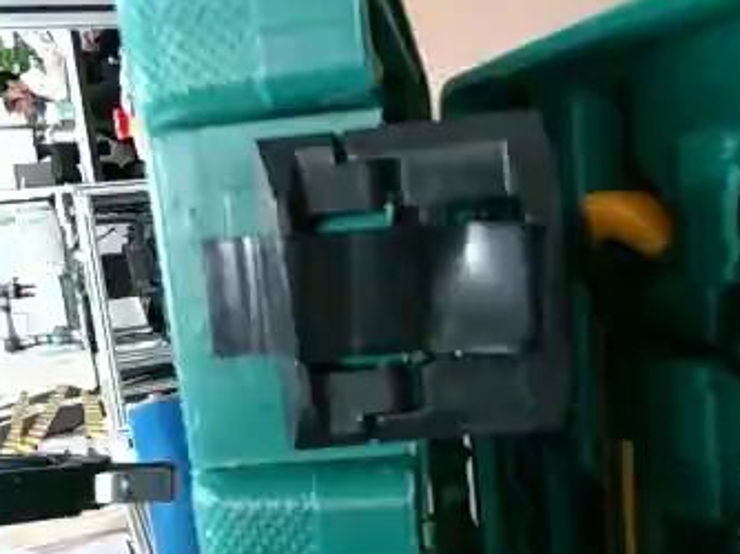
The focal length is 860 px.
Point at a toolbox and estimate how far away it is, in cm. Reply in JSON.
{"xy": [610, 388], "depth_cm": 29.3}
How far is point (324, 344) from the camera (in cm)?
11.3
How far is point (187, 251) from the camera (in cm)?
12.1
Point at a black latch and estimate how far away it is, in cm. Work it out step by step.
Location: (408, 280)
Edge pixels: (209, 294), (564, 269)
Size in the image = sqrt((564 - 209)**2 + (294 - 269)**2) = 356 px
Physical size ~ 4.8 cm
Distance from the camera = focal length * physical size / size in the image = 860 * 4.8 / 356 = 11.6 cm
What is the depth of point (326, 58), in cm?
11.2
